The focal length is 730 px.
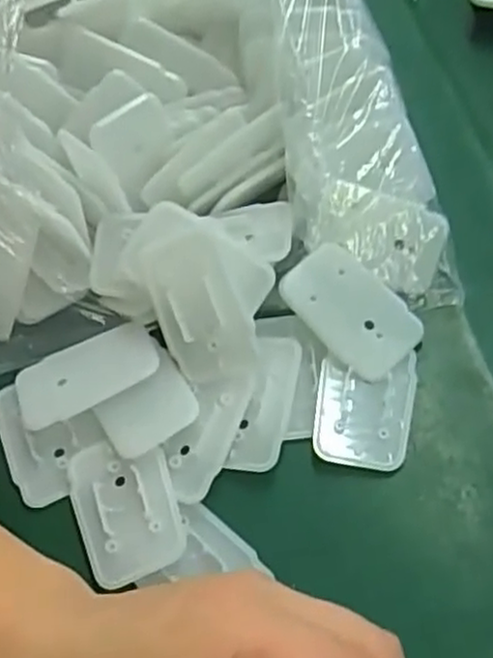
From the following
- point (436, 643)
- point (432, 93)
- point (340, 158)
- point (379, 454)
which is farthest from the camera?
point (432, 93)

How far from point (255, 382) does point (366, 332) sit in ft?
0.197

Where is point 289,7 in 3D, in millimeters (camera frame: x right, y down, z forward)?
(22, -159, 376)

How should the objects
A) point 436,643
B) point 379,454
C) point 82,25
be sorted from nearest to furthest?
point 436,643, point 379,454, point 82,25

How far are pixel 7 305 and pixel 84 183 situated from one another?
0.242 feet

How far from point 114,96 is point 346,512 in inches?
9.78

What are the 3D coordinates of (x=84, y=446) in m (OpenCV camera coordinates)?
(-0.076, 0.055, 0.344)

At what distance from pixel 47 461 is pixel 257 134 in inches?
7.37

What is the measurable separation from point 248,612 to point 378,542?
0.123 meters

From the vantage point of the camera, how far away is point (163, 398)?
340 millimetres

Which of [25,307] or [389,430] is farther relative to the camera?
[25,307]

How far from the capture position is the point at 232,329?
0.338m

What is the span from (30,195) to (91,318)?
0.065 metres

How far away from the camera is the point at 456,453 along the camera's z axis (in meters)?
0.321

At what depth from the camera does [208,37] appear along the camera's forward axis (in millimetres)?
426

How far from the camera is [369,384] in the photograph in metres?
0.342

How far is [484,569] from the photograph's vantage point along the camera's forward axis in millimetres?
292

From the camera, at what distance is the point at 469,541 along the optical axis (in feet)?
0.984

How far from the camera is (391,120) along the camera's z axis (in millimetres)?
367

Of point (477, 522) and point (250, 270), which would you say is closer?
point (477, 522)

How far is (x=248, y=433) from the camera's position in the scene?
332mm

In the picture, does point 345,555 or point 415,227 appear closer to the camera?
point 345,555

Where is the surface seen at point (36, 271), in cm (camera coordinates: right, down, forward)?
(-10.7, -2.9, 38.4)
